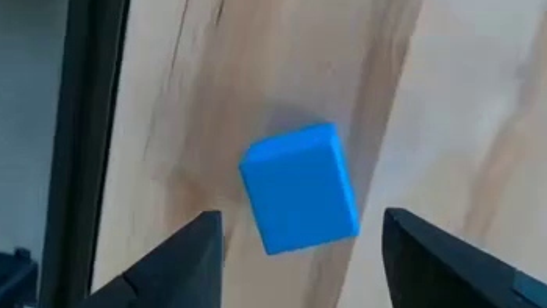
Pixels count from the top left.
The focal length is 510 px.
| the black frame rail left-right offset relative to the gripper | left 6.9 cm |
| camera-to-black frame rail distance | 18.7 cm |
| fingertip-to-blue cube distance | 4.4 cm |
